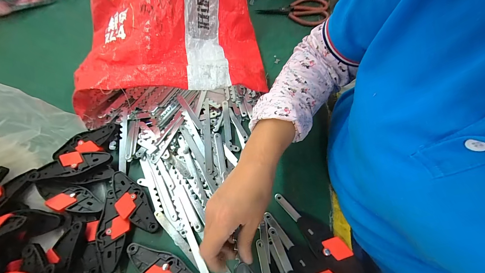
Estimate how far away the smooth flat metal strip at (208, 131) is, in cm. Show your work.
Edges: (205, 99), (209, 173)
Actual span ≈ 14.4 cm
Apparent span = √((209 - 205)² + (173 - 99)²) = 74 px
Focal length ≈ 210 px
Depth = focal length × actual span / apparent span = 210 × 14.4 / 74 = 40.9 cm
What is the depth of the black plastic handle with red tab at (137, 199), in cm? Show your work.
Edges: (120, 171), (149, 232)
Actual span ≈ 11.5 cm
Apparent span = √((149 - 120)² + (232 - 171)²) = 68 px
Depth = focal length × actual span / apparent span = 210 × 11.5 / 68 = 35.5 cm
